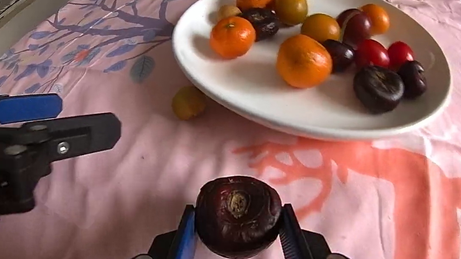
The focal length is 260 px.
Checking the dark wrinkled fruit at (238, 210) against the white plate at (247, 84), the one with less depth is the dark wrinkled fruit.
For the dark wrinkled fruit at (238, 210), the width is 0.036 m.
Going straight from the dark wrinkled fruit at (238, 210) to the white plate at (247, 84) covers 0.118 m.
